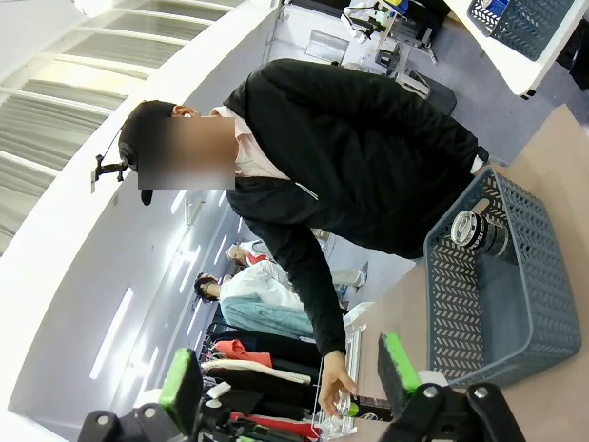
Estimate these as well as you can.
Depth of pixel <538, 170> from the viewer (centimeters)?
52.8 centimeters
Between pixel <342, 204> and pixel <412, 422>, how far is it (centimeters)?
67.4 centimeters
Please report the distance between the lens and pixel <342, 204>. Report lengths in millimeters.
746 millimeters
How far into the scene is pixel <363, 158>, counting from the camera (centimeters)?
71.3 centimeters
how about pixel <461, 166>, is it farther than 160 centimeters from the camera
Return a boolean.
false
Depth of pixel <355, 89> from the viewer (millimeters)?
670 millimeters
